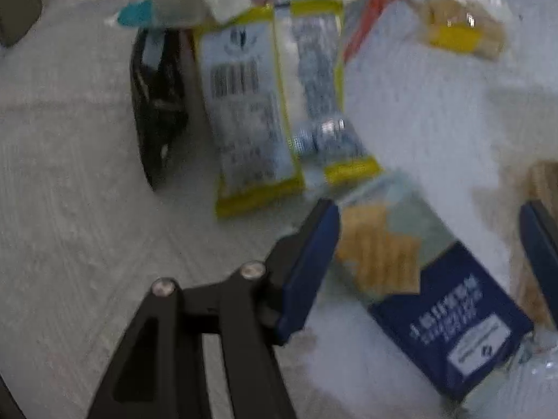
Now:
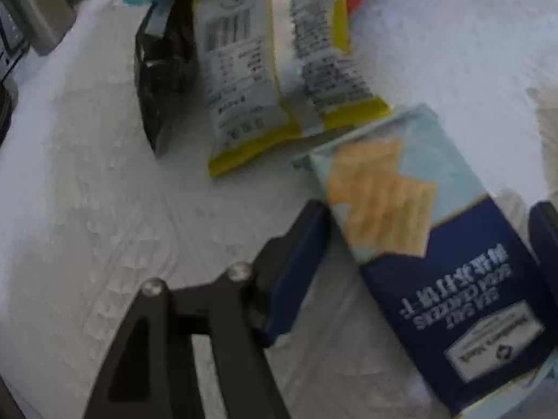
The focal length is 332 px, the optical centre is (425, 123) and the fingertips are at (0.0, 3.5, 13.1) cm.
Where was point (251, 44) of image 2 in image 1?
[261, 97]
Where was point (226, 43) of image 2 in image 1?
[234, 92]
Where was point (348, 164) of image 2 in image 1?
[349, 225]
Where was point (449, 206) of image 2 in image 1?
[432, 252]
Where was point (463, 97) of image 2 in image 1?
[434, 156]
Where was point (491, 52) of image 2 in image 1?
[456, 114]
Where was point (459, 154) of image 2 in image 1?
[435, 209]
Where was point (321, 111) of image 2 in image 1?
[324, 167]
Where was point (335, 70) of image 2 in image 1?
[340, 133]
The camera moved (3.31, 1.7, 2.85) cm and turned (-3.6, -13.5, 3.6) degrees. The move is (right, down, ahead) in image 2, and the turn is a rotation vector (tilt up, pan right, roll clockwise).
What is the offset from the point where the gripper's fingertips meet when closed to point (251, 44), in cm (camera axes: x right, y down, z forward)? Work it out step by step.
In image 1: (261, 97)
Lens distortion: too large to triangulate
Estimated depth ≈ 12.8 cm
Right of the camera ≈ -7.7 cm
Down from the camera ≈ -3.5 cm
From the fingertips = (right, down, depth) - fingertips = (-7.7, -3.5, 12.8) - (0.0, 3.5, 13.1) = (-7.7, -7.0, -0.3) cm
Between the fingers? no
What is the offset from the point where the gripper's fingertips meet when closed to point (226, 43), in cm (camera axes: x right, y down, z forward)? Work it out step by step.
In image 1: (234, 92)
Lens distortion: too large to triangulate
Estimated depth ≈ 12.8 cm
Right of the camera ≈ -9.1 cm
Down from the camera ≈ -3.6 cm
From the fingertips = (right, down, depth) - fingertips = (-9.1, -3.6, 12.8) - (0.0, 3.5, 13.1) = (-9.1, -7.1, -0.3) cm
Between the fingers? no
